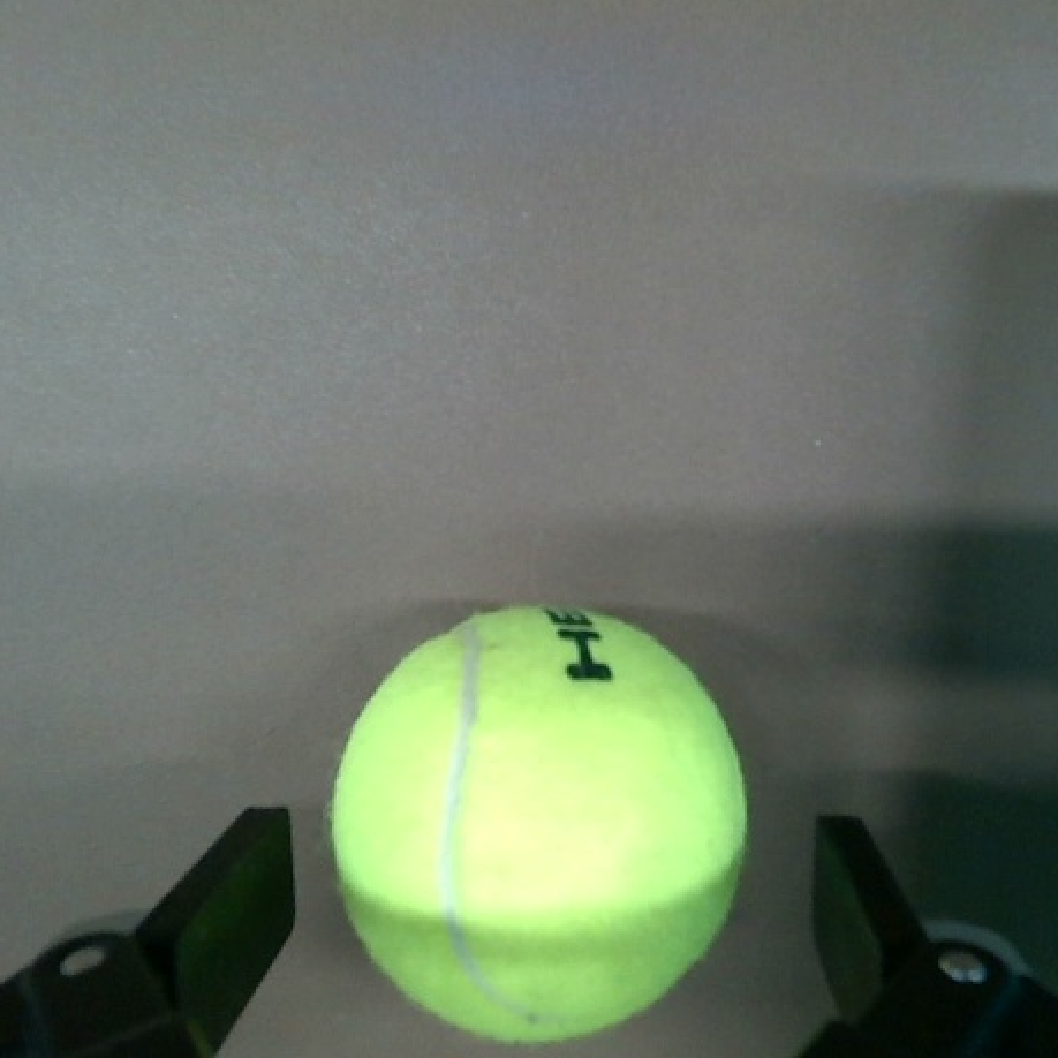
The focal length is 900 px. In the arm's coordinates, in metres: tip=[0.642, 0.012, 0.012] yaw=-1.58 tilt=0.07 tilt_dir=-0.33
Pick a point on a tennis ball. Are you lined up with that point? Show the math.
Tennis ball: at (538, 805)
Going straight down, the gripper lands at: (560, 833)
Error right in the picture ~ 0.000 m
Error up in the picture ~ 0.024 m
Picture right, in the arm's axes = (cos(yaw), sin(yaw)) = (cos(-1.58), sin(-1.58)) = (-0.009, -1.000)
Picture up, in the arm's axes = (-sin(yaw), cos(yaw)) = (1.000, -0.009)
Move = error right * picture right + error up * picture up = 0.000 * (-0.009, -1.000) + 0.024 * (1.000, -0.009) = (0.024, 0.000) m
Target = tip + move = (0.642, 0.012) + (0.024, 0.000) = (0.666, 0.012) m
Distance to move = sqrt(0.024**2 + 0.000**2) = 0.024 m
Lined up (within 0.02 m)? 0.024 >= 0.02, so no
